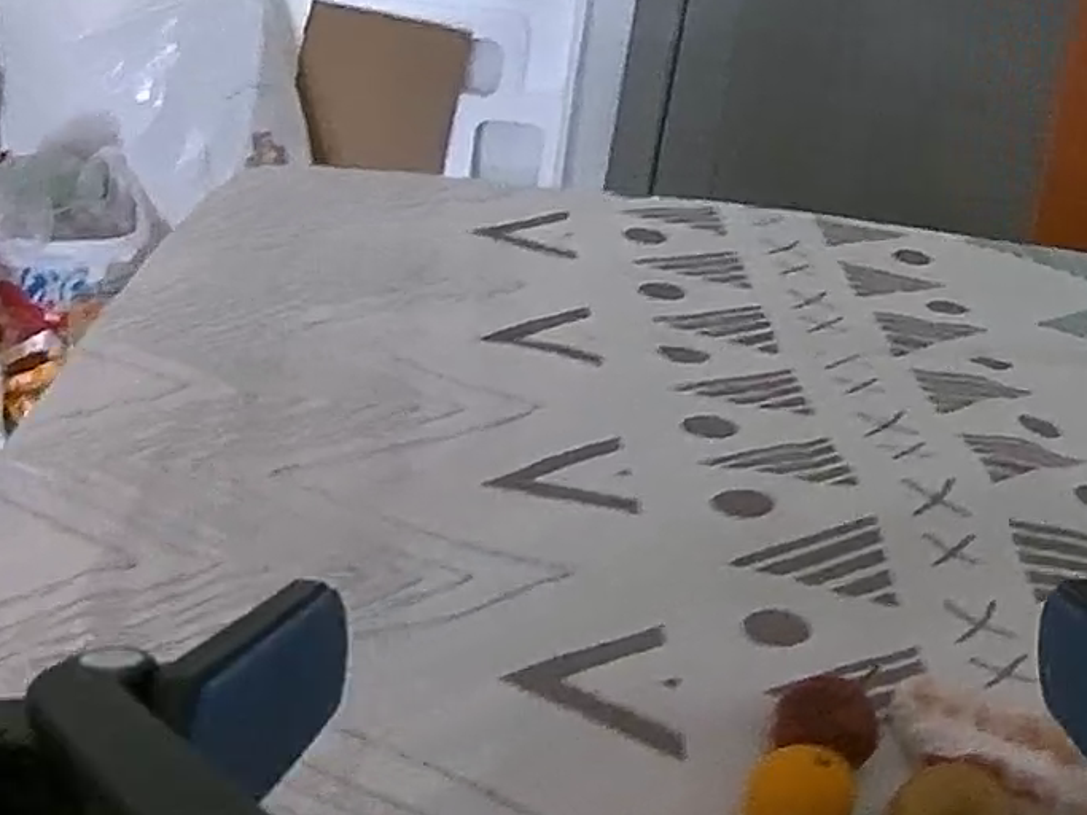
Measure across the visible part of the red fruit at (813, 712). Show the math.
True size ~ 2.6 cm
Opposite edges: (775, 703), (880, 730)
Size in the image = sqrt((880 - 775)**2 + (730 - 703)**2) = 108 px
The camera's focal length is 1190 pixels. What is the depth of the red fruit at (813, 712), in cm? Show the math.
Distance from the camera = focal length * true size / size in the image = 1190 * 2.6 / 108 = 28.6 cm
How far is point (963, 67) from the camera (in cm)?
180.6
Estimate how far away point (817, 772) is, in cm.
25.1
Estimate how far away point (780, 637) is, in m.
0.312
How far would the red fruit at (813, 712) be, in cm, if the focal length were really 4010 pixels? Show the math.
Distance from the camera = focal length * true size / size in the image = 4010 * 2.6 / 108 = 96.5 cm
